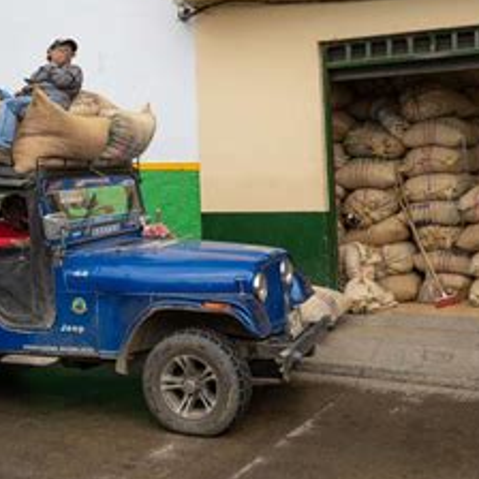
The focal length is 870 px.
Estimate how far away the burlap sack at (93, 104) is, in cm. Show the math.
Edge pixels: (71, 103), (118, 108)
Real size ~ 36.5 cm
Size in the image = sqrt((118 - 71)**2 + (108 - 103)**2) = 47 px
Distance = focal length * real size / size in the image = 870 * 36.5 / 47 = 675.6 cm
